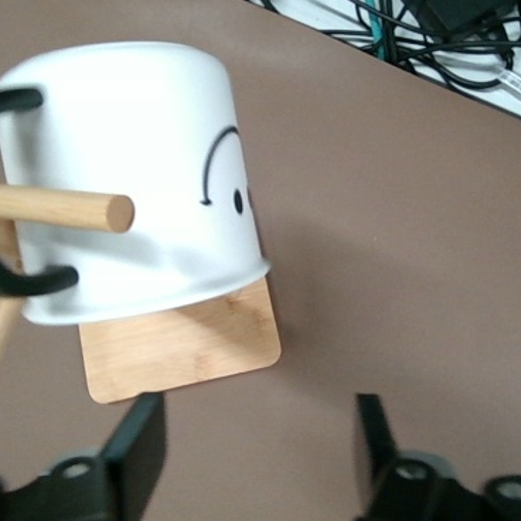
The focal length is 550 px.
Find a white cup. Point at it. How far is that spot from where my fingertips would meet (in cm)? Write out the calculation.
Where the fingertips would meet: at (257, 438), depth ≈ 16.4 cm
White cup: at (135, 119), depth ≈ 18.0 cm
Ahead = object depth - fingertip depth = 18.0 - 16.4 = 1.6 cm
Right of the fingertips ≈ -4.1 cm
Down from the fingertips ≈ -9.9 cm
Distance = √(ahead² + right² + down²) = √(1.6² + (-4.1)² + (-9.9)²) = 10.8 cm
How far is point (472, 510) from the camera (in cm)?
10.9
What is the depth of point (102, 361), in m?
0.451
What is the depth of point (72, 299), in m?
0.176
